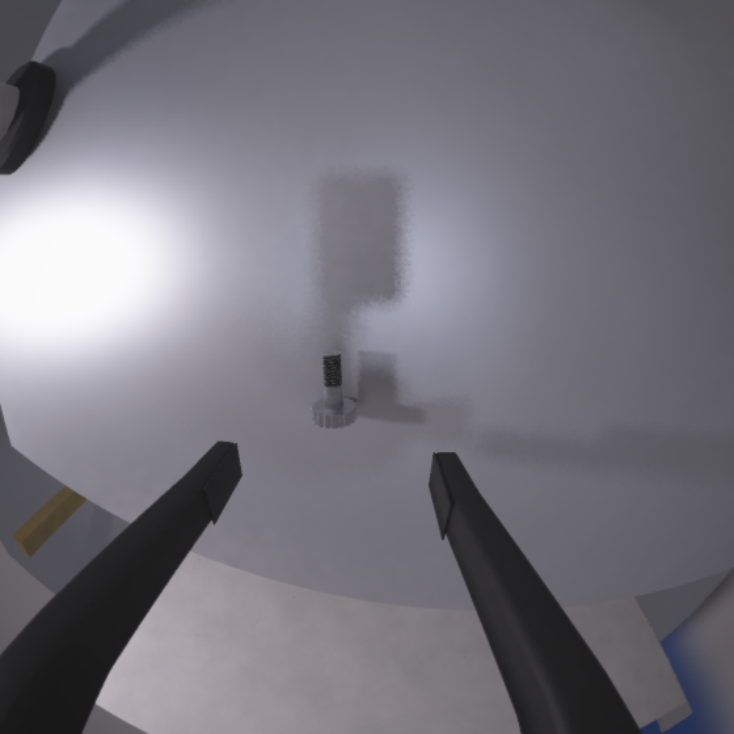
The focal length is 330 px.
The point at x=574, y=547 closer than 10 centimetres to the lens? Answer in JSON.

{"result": false}

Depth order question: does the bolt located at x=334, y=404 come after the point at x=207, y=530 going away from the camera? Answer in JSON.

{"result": false}

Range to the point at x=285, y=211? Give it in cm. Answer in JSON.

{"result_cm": 12.5}

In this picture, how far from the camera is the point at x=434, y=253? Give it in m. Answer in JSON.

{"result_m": 0.128}

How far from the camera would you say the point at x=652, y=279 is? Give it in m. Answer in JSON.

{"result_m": 0.121}

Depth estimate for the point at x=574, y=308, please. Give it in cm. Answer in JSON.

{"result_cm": 13.0}

